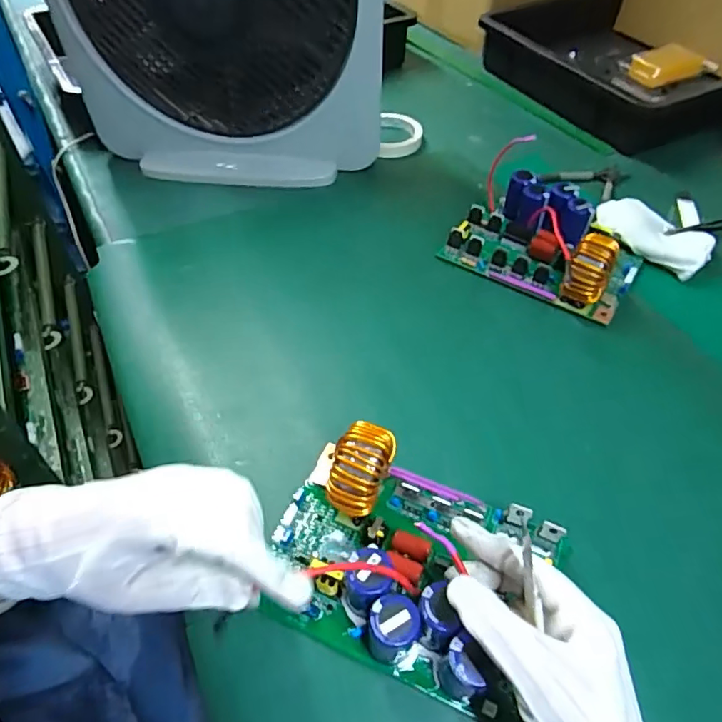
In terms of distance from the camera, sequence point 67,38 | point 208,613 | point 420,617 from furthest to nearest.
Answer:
point 67,38
point 208,613
point 420,617

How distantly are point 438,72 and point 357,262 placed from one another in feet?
1.731

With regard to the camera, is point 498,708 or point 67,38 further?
point 67,38

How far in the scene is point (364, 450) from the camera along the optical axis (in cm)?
37.3

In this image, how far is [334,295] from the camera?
0.591 metres

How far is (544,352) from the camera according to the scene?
52.1 cm

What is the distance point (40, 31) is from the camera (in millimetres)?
872

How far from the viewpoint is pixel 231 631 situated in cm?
34.2

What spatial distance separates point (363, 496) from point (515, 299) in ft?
0.991

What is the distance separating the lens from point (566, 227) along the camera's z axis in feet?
1.938

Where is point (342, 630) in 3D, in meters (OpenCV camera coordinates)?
(-0.012, 0.178, 0.351)

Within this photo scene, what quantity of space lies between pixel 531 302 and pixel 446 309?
3.43 inches

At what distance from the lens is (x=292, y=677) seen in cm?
33.2

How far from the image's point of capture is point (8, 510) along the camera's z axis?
29.1 cm

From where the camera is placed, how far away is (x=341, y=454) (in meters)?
0.372

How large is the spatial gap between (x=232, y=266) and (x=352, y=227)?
15.0 centimetres

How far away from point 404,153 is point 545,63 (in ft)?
0.844

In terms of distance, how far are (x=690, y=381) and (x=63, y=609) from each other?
2.114 feet

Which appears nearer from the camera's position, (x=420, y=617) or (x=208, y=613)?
(x=420, y=617)

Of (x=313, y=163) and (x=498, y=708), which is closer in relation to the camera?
(x=498, y=708)

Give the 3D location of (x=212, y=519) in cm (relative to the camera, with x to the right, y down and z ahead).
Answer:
(-7.9, 8.5, 28.4)

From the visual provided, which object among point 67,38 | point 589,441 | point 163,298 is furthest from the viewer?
point 67,38

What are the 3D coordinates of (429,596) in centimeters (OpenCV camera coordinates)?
(4.1, 14.1, 31.7)
